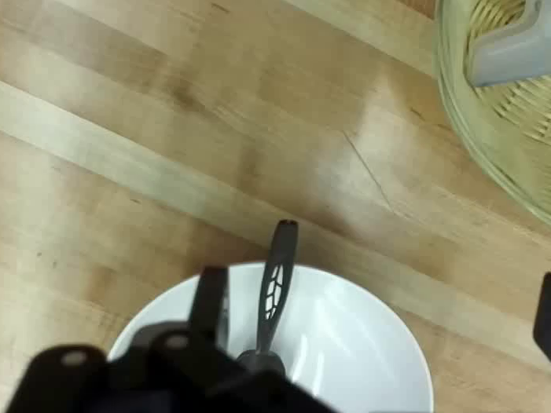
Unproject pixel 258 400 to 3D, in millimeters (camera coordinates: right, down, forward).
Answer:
(-3, 31, 89)

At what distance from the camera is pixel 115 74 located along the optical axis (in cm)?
31.8

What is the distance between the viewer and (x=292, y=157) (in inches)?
13.09

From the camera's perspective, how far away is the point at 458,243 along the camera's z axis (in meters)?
0.35

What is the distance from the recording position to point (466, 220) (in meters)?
0.35

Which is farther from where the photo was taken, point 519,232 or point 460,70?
point 519,232

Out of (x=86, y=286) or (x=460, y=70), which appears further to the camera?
(x=86, y=286)

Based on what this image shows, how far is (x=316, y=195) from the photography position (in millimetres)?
339

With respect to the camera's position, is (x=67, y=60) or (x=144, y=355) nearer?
(x=144, y=355)

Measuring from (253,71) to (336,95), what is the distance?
4.7 cm

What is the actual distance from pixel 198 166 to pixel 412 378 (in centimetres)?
16.6

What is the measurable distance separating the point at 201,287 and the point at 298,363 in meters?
0.24

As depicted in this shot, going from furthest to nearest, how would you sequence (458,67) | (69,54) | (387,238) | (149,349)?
(387,238), (69,54), (458,67), (149,349)

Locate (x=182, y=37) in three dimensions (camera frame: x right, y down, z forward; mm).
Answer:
(-49, -90, 313)

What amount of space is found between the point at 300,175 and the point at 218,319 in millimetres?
215

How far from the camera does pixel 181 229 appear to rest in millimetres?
343

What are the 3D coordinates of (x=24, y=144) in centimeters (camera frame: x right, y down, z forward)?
(-14.1, -3.4, 32.8)

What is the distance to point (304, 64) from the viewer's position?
31.8 centimetres

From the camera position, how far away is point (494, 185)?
1.115 ft

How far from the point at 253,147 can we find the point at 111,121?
0.264 feet

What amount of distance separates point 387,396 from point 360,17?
210mm

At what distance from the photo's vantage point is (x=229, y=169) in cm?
33.4

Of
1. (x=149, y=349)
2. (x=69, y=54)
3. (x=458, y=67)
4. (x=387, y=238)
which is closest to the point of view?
(x=149, y=349)
